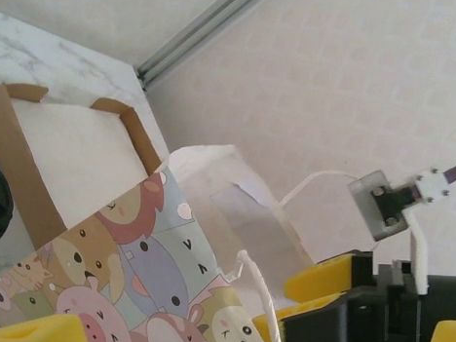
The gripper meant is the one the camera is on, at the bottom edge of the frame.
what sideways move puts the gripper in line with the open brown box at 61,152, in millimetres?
242 mm to the left
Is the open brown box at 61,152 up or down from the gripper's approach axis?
down
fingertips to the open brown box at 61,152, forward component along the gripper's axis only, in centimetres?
36.7 cm
